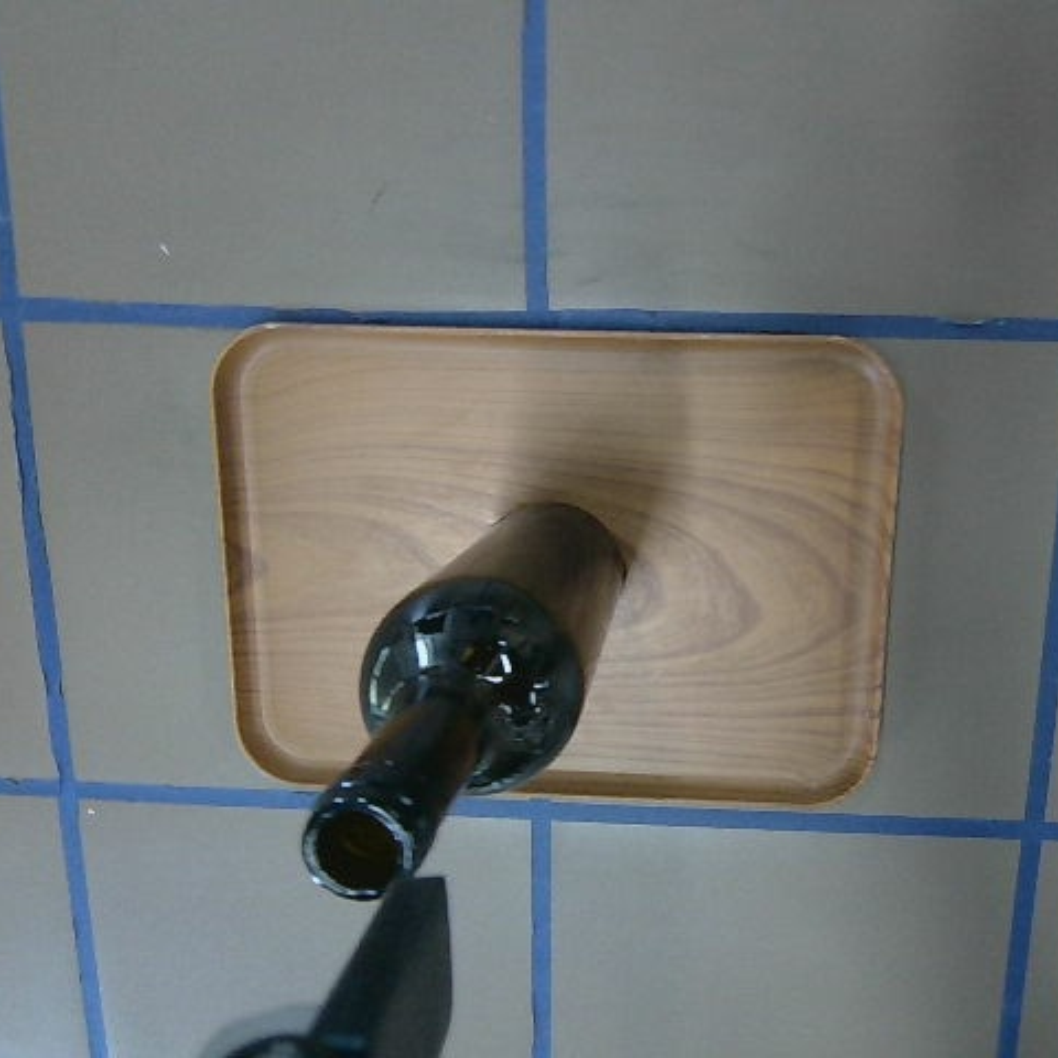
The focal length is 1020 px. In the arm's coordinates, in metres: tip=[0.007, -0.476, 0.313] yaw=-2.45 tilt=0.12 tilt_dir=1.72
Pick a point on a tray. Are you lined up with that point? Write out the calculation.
Tray: at (739, 457)
Where the gripper would land: (741, 518)
Gap right in the picture ~ -0.001 m
Gap up in the picture ~ 0.028 m
Picture right, in the arm's axes = (cos(yaw), sin(yaw)) = (cos(-2.45), sin(-2.45)) = (-0.770, -0.638)
Picture up, in the arm's axes = (-sin(yaw), cos(yaw)) = (0.638, -0.770)
Move = gap right * picture right + gap up * picture up = -0.001 * (-0.770, -0.638) + 0.028 * (0.638, -0.770) = (0.019, -0.021) m
Goal = tip + move = (0.007, -0.476) + (0.019, -0.021) = (0.026, -0.497) m
Distance to move = sqrt(0.019**2 + (-0.021)**2) = 0.028 m
Lined up (within 0.02 m)? 0.028 >= 0.02, so no
